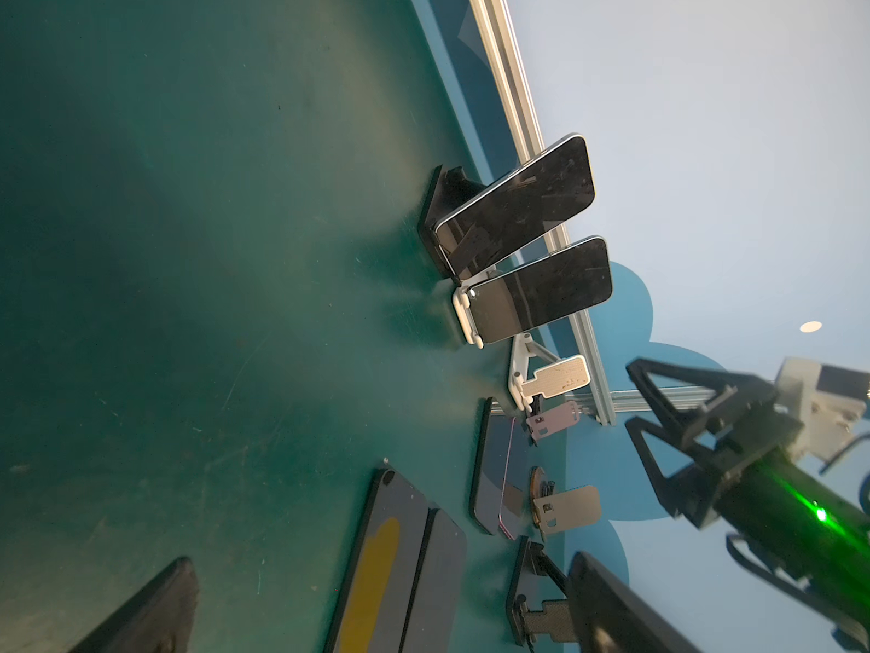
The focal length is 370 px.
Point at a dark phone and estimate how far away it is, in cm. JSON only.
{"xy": [497, 423], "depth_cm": 46.6}
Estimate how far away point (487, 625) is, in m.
0.396
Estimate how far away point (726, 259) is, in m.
0.577
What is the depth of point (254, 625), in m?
0.181
